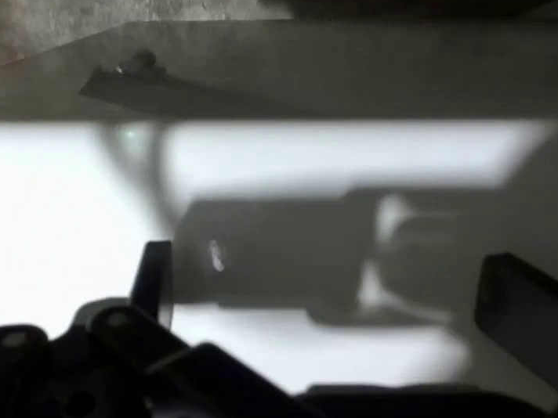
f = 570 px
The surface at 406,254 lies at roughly 0.167 m from the camera.
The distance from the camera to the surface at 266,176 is 0.160 m.
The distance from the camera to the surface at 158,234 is 0.164 m.
